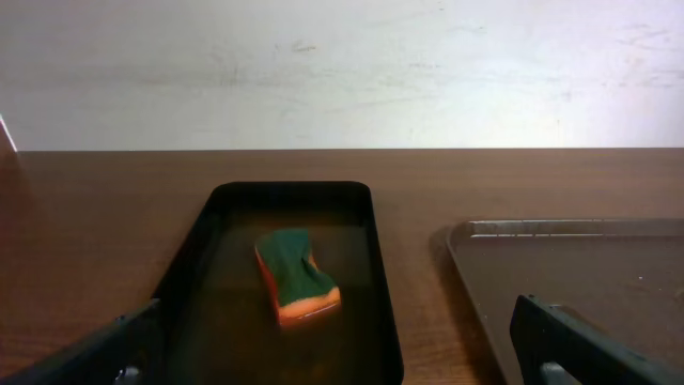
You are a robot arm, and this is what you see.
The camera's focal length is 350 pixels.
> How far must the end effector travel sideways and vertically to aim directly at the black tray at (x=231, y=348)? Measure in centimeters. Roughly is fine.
left: 9 cm, then down: 16 cm
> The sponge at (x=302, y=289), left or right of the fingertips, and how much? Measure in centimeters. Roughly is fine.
left: 3 cm
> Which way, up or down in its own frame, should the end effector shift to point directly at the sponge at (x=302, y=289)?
down
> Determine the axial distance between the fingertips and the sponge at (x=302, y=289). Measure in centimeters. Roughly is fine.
16 cm
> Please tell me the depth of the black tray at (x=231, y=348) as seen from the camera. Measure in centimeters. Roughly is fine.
28 cm
